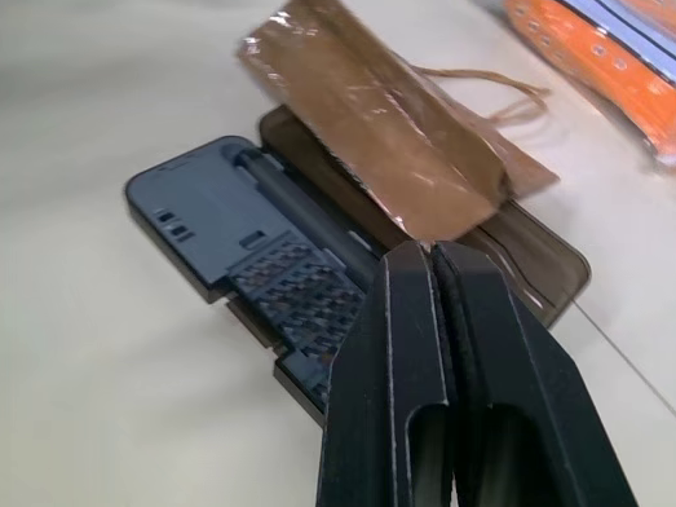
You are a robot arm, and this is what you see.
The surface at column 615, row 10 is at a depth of 0.426 meters.
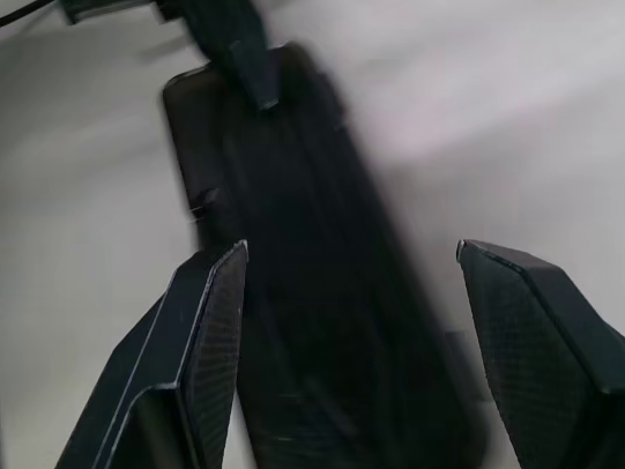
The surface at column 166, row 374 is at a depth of 0.059 meters.
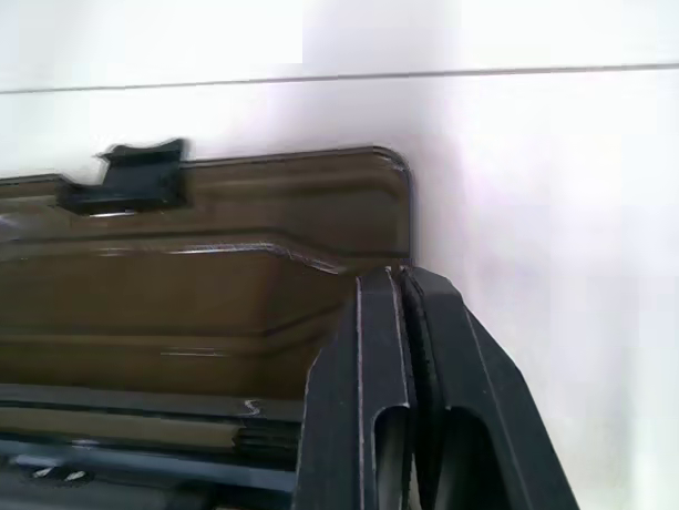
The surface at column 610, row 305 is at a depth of 0.121 meters.
